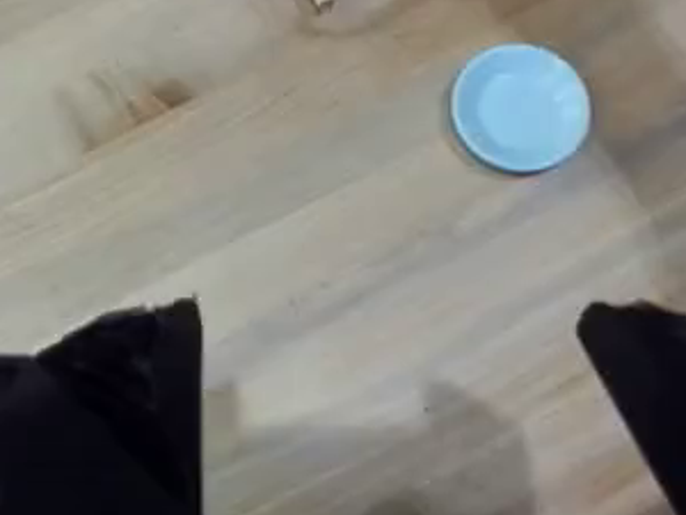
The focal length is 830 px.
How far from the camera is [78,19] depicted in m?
0.504

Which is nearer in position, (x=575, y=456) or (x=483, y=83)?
(x=575, y=456)

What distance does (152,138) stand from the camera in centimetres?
49.2

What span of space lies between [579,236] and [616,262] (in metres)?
0.024

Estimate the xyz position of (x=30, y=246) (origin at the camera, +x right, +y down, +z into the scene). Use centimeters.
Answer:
(-18.3, -0.7, 46.9)

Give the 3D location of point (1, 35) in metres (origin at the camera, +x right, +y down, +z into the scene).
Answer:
(-0.213, -0.140, 0.496)

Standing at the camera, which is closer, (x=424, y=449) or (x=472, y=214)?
(x=424, y=449)

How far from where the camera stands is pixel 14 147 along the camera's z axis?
0.481m

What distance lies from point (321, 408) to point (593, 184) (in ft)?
0.677

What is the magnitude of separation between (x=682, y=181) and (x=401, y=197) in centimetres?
16.2

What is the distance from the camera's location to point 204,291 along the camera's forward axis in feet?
1.557

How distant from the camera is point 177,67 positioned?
504 millimetres

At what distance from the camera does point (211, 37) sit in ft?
1.677

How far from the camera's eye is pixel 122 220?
478 mm

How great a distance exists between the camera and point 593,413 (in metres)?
0.486

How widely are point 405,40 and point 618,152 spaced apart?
0.141 metres

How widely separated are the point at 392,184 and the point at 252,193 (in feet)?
0.270

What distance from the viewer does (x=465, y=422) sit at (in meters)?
0.476

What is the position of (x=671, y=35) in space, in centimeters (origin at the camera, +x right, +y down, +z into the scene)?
(19.4, -13.4, 54.4)

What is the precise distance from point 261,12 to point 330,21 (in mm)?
43
